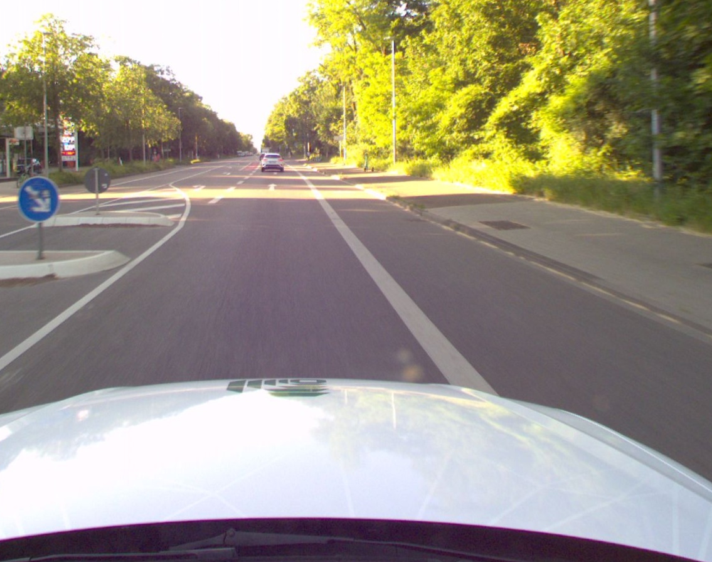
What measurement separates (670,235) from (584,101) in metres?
8.98

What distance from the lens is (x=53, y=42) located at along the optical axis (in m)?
31.3

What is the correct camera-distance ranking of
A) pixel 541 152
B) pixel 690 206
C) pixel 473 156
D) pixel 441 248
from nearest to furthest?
pixel 441 248
pixel 690 206
pixel 541 152
pixel 473 156

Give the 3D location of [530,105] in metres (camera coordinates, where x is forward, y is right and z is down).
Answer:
(21.73, 6.07, -6.14)

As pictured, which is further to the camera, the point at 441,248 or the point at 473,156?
the point at 473,156

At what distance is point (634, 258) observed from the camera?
848cm

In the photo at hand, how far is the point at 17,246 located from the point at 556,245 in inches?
338

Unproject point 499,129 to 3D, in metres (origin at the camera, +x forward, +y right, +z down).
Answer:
(21.75, 4.97, -5.28)

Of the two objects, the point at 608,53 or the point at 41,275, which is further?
the point at 608,53

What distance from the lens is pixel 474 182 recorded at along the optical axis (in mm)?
21628

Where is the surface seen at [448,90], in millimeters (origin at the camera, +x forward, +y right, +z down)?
(29376, 4447, -9167)

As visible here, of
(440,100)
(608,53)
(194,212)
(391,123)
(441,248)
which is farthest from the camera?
(391,123)

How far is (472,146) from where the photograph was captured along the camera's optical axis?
2748 centimetres

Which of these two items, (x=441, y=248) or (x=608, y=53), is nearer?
(x=441, y=248)

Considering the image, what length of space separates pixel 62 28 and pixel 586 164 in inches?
1179

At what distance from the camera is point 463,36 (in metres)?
29.3

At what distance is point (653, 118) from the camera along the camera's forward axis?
1243 cm

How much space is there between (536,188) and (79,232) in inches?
467

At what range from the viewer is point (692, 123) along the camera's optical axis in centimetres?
1162

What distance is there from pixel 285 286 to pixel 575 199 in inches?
392

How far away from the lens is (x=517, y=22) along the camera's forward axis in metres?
28.1

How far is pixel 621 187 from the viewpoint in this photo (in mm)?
13300

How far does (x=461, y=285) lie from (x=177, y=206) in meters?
11.8
